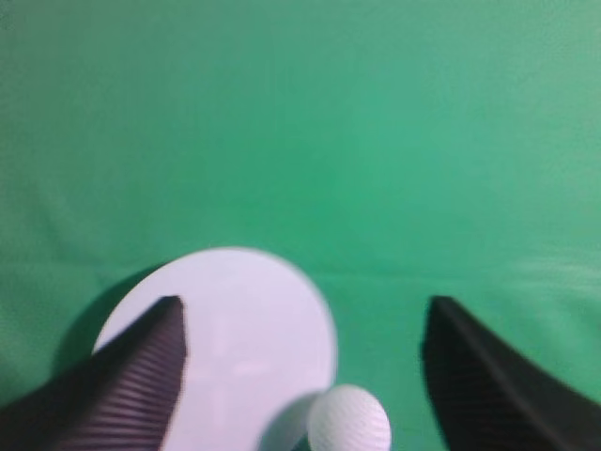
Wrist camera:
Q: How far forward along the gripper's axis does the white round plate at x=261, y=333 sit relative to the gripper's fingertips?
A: 94 mm
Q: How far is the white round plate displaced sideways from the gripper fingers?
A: Left 23 mm
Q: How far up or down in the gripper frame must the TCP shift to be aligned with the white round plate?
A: Down 69 mm
